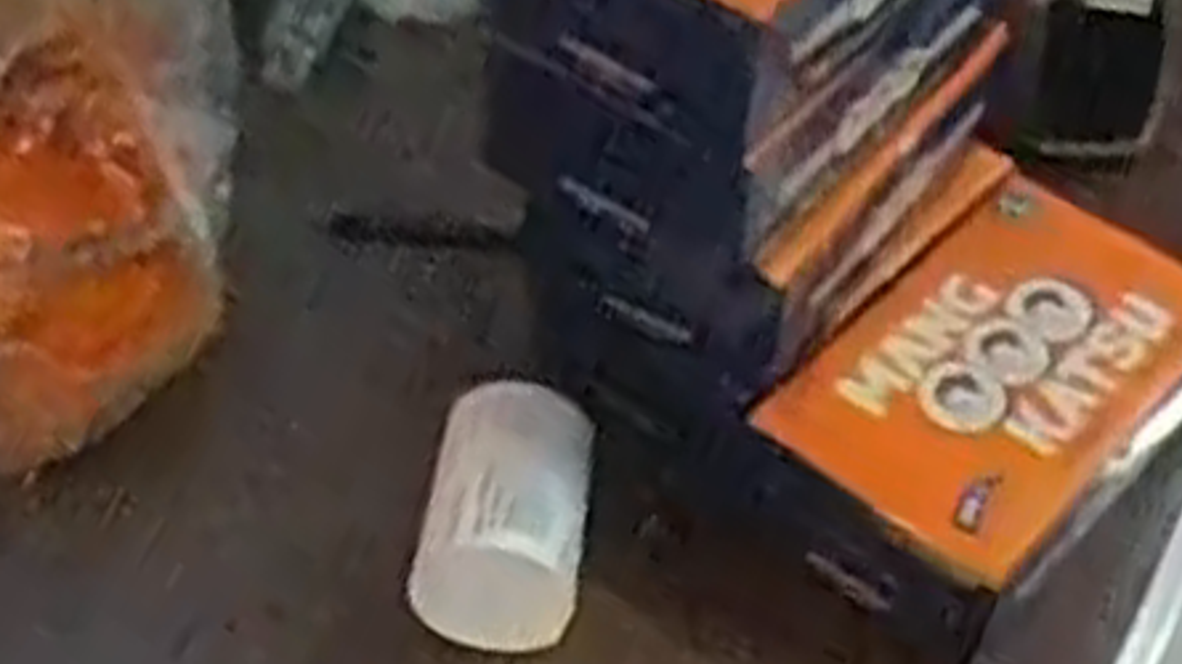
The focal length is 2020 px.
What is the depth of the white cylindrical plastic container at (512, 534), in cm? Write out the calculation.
Endpoints: (536, 382), (474, 649)
Real span ≈ 9.8 cm
Apparent span = √((536 − 474)² + (649 − 382)²) = 274 px
Depth = focal length × real span ÷ apparent span = 2020 × 9.8 ÷ 274 = 72.2 cm
